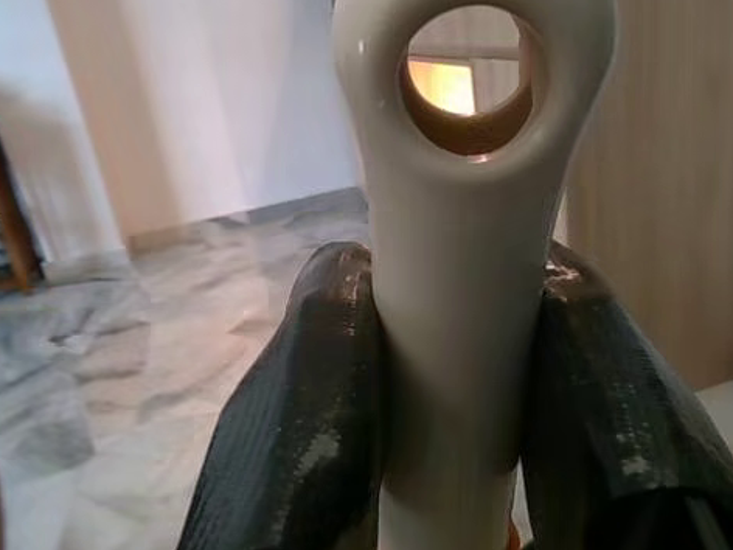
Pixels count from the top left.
I need to know if the spot at <435, 410> is closer than 4 cm to the camera. (Y/N)

N

What's the z-distance of the spot at <505, 226> from the camera? Roughly is fine.

approx. 6 cm

Given 17 cm, is the spot at <427, 384> nearer the camera than that? (Y/N)

Y

In this picture, how far from the camera is the spot at <489, 300>? Roughly is fine.

approx. 7 cm

what is distance of the spot at <482, 216> to the camera
Roughly is fine.

approx. 6 cm

